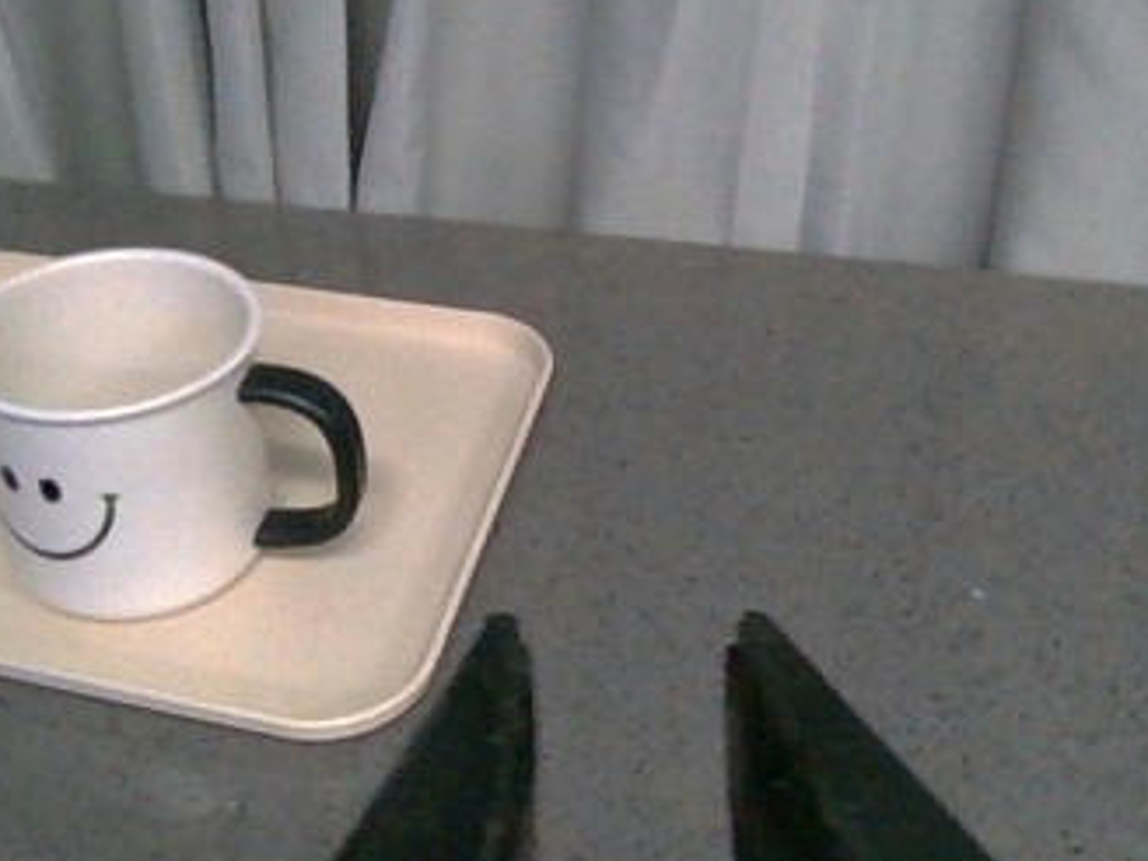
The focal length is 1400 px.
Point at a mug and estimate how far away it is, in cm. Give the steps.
Location: (152, 526)
Endpoints: (90, 253), (223, 588)
Size in the image = √((223 − 90)² + (588 − 253)²) = 360 px
Actual size ≈ 11.7 cm
Depth = focal length × actual size ÷ size in the image = 1400 × 11.7 ÷ 360 = 45.5 cm
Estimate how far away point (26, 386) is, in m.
0.45
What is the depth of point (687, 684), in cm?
42.3
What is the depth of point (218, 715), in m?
0.40
